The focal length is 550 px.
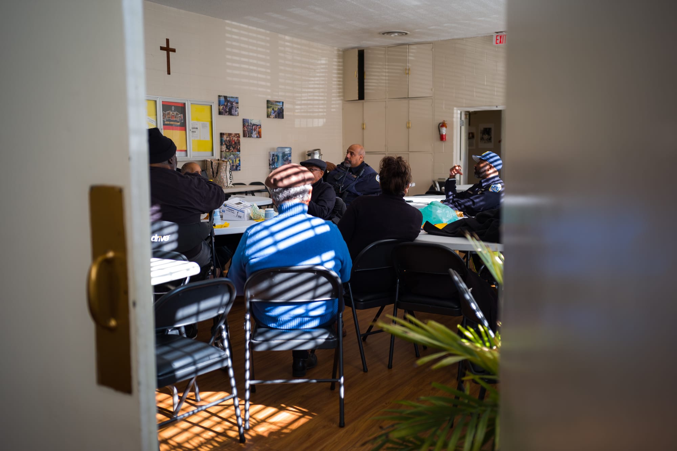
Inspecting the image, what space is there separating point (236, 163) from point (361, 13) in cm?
286

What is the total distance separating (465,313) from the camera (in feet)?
7.64

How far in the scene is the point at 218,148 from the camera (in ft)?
26.9

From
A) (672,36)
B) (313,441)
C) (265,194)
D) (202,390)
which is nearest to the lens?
(672,36)

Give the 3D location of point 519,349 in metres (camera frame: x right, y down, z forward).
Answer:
(0.34, 0.23, 1.02)

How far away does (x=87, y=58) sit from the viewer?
1049mm

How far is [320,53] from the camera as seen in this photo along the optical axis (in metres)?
9.67

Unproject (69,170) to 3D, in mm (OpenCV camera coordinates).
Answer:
(-539, -110, 1104)

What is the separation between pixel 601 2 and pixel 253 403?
8.37 feet

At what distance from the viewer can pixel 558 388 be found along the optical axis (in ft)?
3.30

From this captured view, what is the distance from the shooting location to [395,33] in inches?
351

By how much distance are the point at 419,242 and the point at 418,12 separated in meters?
5.58

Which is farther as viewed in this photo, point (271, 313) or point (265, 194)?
point (265, 194)

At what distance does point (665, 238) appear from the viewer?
35.8 inches

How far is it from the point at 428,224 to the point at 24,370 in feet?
9.48

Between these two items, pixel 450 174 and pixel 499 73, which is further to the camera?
pixel 499 73

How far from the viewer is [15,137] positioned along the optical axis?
1200mm

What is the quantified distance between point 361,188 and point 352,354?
104 inches

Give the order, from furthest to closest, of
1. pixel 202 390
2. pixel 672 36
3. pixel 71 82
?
pixel 202 390, pixel 71 82, pixel 672 36

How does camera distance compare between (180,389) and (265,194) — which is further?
(265,194)

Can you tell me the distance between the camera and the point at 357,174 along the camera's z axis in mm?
5965

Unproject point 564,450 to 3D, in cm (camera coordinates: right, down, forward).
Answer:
(41, 41, 101)

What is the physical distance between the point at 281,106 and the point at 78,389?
27.1ft
